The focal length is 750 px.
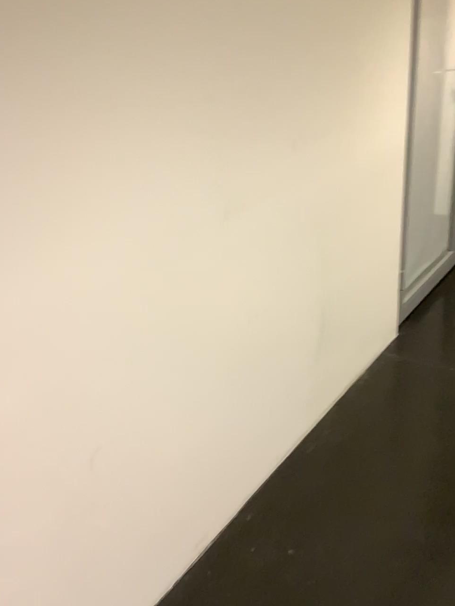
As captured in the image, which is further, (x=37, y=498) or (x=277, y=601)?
(x=277, y=601)

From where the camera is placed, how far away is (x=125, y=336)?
1747mm

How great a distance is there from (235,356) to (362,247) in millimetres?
972

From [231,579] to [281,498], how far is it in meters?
0.38

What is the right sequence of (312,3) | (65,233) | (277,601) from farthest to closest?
(312,3) → (277,601) → (65,233)

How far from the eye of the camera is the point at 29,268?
4.74 feet

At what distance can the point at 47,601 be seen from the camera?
5.47 ft

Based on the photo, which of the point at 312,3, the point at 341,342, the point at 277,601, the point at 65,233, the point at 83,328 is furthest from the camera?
the point at 341,342

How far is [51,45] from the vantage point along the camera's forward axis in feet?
4.53

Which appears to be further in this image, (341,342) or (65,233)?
(341,342)

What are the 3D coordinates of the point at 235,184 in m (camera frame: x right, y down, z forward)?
(0.02, -0.32, 2.05)

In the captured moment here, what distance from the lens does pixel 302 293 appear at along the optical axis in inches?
100

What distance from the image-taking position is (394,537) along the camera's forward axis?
7.32 feet

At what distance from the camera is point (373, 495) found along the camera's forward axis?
242 centimetres

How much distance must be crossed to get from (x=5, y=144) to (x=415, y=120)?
2.49 meters

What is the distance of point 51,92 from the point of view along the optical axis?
1404mm

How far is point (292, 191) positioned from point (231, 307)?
46 cm

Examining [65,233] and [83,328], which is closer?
[65,233]

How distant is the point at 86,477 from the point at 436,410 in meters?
1.59

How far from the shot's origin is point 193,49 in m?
1.77

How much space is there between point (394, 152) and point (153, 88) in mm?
1668

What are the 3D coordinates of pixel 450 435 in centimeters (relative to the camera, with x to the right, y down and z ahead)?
(80, 47, 270)

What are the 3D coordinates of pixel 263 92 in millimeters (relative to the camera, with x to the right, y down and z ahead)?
(101, -589, 2083)
